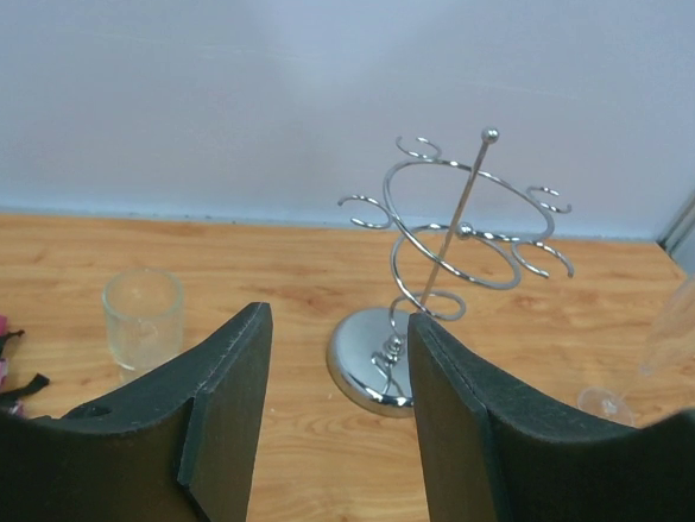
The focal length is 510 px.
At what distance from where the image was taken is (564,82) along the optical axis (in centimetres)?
73.0

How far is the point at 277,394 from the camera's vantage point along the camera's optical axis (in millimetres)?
538

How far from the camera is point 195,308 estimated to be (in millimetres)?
604

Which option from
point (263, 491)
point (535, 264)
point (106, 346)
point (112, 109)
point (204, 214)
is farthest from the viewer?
point (535, 264)

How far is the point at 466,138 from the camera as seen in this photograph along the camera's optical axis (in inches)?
29.93

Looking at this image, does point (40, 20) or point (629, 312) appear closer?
point (40, 20)

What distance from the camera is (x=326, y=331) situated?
0.619m

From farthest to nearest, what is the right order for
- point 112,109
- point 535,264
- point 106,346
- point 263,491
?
point 535,264
point 112,109
point 106,346
point 263,491

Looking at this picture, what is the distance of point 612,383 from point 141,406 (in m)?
0.698

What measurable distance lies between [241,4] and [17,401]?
474mm

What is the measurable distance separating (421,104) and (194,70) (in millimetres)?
302

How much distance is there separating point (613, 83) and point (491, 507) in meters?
0.825

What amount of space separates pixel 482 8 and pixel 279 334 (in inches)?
18.61

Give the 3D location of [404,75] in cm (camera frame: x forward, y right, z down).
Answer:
(67.4, 7.5, -24.4)

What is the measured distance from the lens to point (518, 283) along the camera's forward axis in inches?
30.32

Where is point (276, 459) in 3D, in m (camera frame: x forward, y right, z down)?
(0.485, -0.068, 0.188)

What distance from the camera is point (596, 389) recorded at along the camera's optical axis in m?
0.639

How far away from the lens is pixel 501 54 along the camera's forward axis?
68.3 cm

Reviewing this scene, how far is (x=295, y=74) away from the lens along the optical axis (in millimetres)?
646

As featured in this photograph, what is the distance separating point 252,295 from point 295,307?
5.5 centimetres

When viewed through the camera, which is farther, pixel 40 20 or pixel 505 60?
pixel 505 60

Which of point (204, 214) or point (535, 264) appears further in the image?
point (535, 264)

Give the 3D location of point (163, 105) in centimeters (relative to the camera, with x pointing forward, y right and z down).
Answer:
(63.7, -23.1, -19.5)
